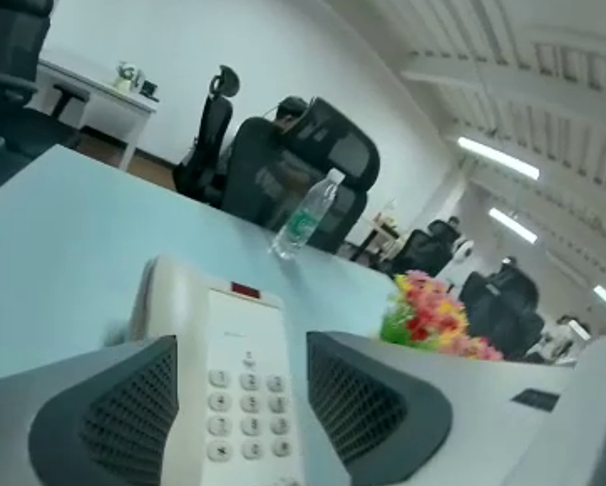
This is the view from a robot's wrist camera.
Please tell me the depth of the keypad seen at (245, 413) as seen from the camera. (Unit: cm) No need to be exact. Around 18 centimetres.
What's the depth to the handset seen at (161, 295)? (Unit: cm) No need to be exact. The depth is 19 centimetres.
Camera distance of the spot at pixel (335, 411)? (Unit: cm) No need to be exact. I'd say 10 centimetres.
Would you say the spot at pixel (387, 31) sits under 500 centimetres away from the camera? yes
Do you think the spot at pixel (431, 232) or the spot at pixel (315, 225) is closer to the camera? The spot at pixel (315, 225).
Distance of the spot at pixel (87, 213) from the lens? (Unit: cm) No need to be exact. Roughly 27 centimetres.
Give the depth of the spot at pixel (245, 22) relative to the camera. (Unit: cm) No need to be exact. I'd estimate 188 centimetres.
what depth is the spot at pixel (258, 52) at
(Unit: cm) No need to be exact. About 210 centimetres from the camera.
